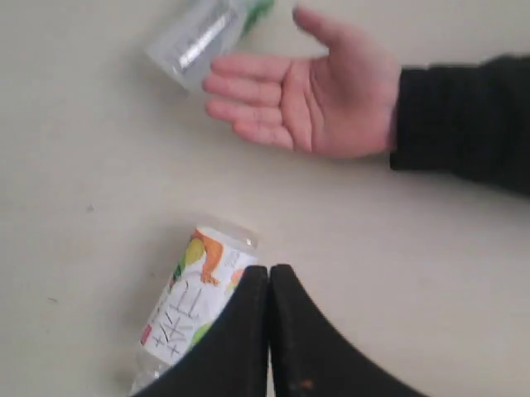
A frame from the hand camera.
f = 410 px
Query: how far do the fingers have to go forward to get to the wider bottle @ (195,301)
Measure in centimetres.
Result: 18.3 centimetres.
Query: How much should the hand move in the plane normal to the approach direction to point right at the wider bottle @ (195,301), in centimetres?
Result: It's 5.6 centimetres to the left and 13.6 centimetres down in the gripper's frame.
